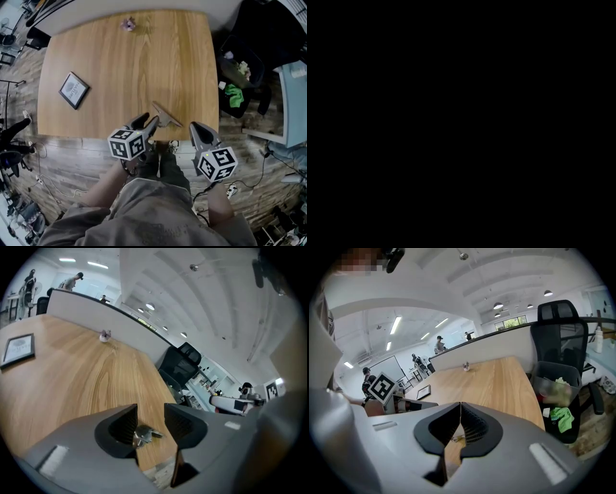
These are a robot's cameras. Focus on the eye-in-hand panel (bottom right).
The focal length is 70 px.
Give me the range from the camera to point column 462, row 314. Round it. 9 ft.
Any idea how far point column 502, row 335 is from point column 462, row 314? Round it. 10 ft.
Estimate how far from the lens point column 397, row 372 is. Round it. 7 ft.
How much distance separates the camera from point column 467, row 314? Round it. 10 ft.
Range to point column 502, row 335? Round it. 2 ft.
